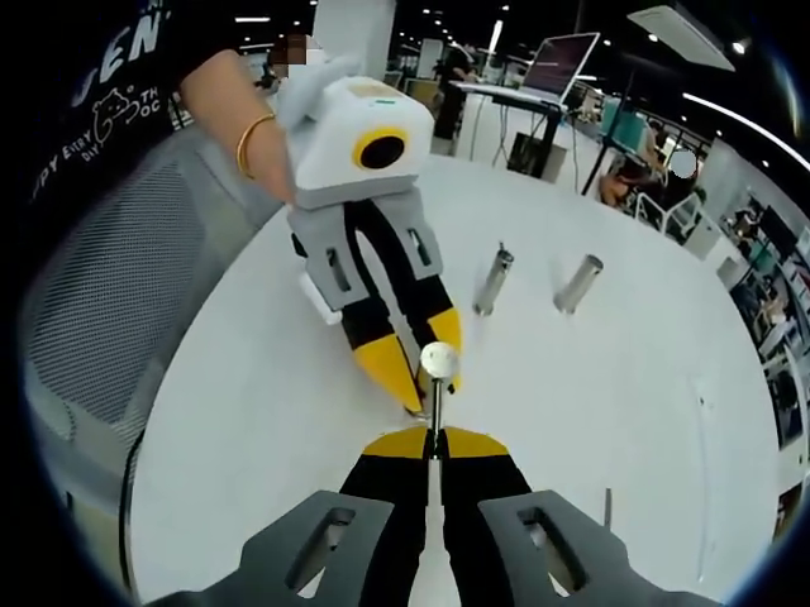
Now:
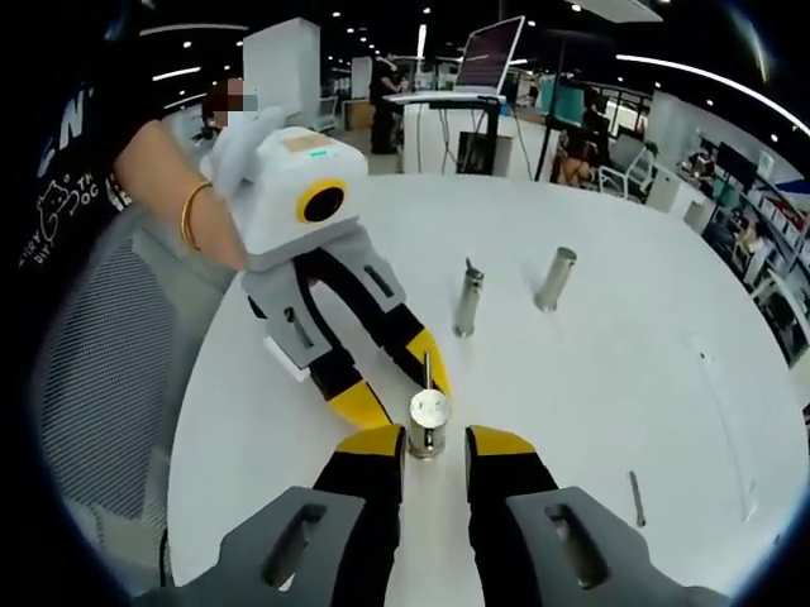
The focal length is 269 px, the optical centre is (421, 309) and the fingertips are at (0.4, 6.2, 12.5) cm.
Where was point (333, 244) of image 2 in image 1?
[383, 199]
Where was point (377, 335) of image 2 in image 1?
[403, 302]
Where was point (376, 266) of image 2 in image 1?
[420, 231]
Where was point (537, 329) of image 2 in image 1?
[550, 327]
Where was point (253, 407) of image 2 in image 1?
[270, 340]
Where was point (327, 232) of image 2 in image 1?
[380, 184]
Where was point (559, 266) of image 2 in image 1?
[585, 272]
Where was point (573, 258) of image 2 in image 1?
[600, 268]
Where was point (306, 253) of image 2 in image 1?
[355, 201]
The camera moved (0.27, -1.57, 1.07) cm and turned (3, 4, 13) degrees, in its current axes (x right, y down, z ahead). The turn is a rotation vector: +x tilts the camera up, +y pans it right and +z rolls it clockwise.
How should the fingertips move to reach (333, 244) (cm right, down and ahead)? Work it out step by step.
Match in image 1: (383, 199)
Lens distortion: too large to triangulate
Depth ≈ 15.8 cm
Right of the camera ≈ -5.5 cm
Down from the camera ≈ -4.0 cm
From the fingertips = (right, down, depth) − fingertips = (-5.5, -4.0, 15.8) − (0.4, 6.2, 12.5) = (-5.9, -10.2, 3.3) cm
Between the fingers? no
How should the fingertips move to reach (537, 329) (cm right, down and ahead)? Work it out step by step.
Match in image 1: (550, 327)
Lens distortion: too large to triangulate
Depth ≈ 23.1 cm
Right of the camera ≈ 10.6 cm
Down from the camera ≈ 1.9 cm
From the fingertips = (right, down, depth) − fingertips = (10.6, 1.9, 23.1) − (0.4, 6.2, 12.5) = (10.2, -4.3, 10.6) cm
Between the fingers? no
